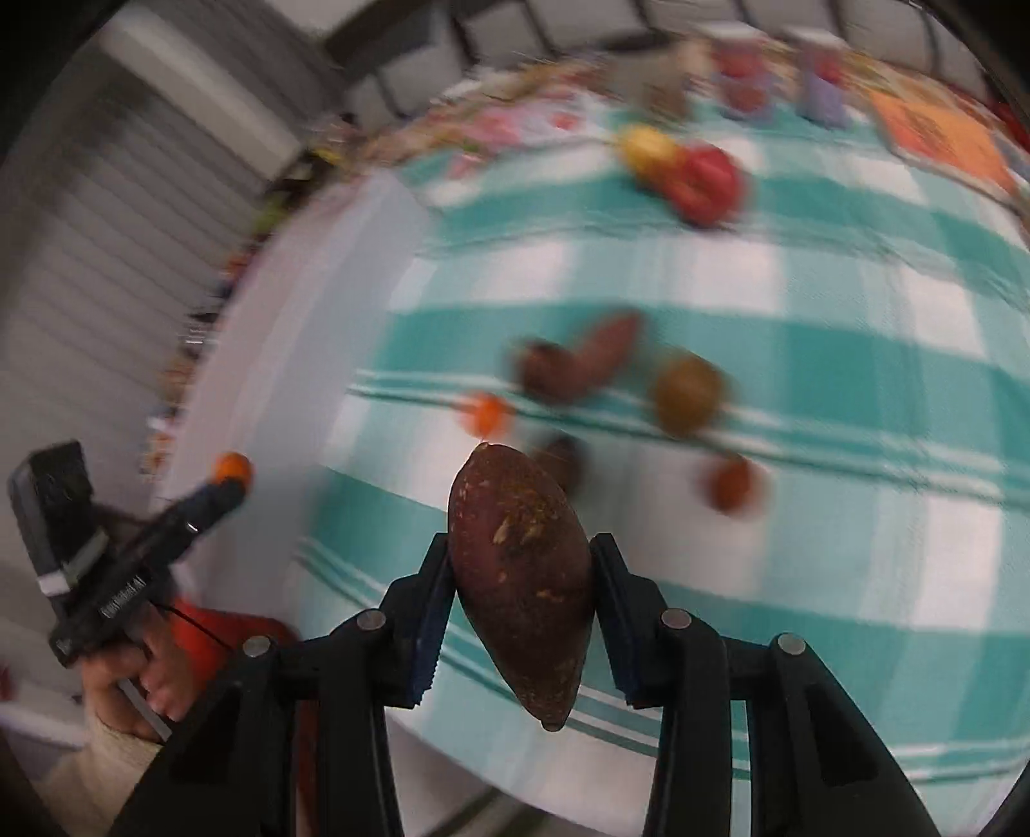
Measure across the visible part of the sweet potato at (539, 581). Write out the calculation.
Actual size: about 3.5 cm
Opposite edges: (460, 598), (591, 571)
Apparent size = sqrt((591 - 460)^2 + (598 - 571)^2) = 134 px
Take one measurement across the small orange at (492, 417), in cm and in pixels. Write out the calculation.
Actual size: about 3.2 cm
Opposite edges: (462, 410), (509, 421)
Apparent size = sqrt((509 - 462)^2 + (421 - 410)^2) = 48 px
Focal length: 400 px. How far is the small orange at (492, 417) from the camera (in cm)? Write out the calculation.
Depth = focal length * actual size / apparent size = 400 * 3.2 / 48 = 26.7 cm
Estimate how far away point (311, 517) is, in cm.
34.5
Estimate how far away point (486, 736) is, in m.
0.200
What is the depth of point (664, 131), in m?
0.317
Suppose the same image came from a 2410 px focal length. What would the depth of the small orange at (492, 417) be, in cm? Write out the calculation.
Depth = focal length * actual size / apparent size = 2410 * 3.2 / 48 = 160.7 cm
